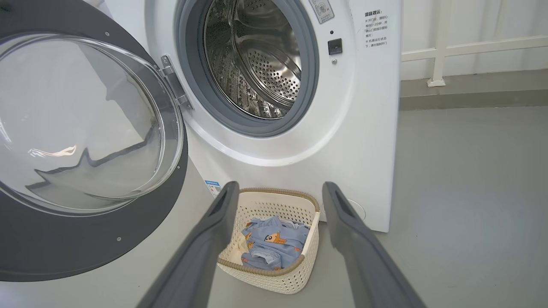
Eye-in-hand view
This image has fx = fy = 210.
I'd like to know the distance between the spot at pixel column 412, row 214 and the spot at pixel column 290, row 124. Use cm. approx 40.9 cm
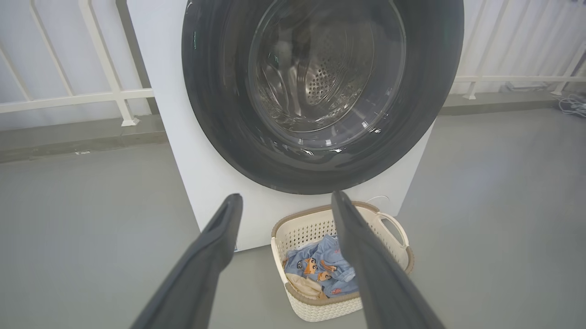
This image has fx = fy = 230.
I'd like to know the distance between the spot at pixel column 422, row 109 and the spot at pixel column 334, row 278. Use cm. approx 40.4 cm
